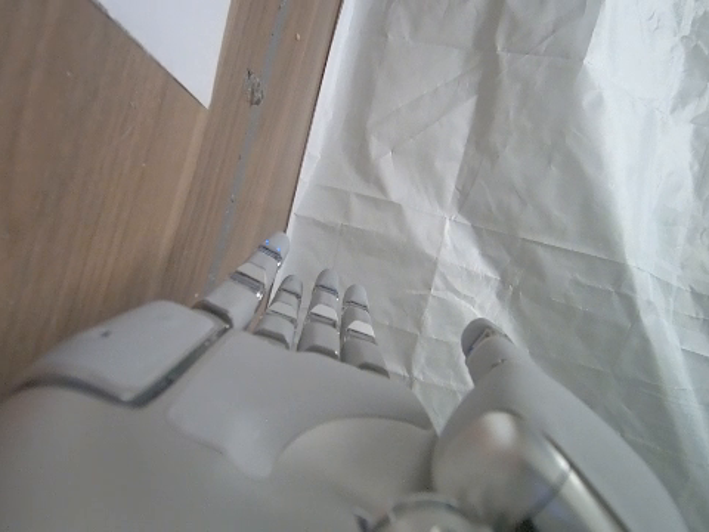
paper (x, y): x=185, y=30
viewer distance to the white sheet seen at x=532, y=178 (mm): 520
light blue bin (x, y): not in view
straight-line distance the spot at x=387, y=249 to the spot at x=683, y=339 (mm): 494
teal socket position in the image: not found
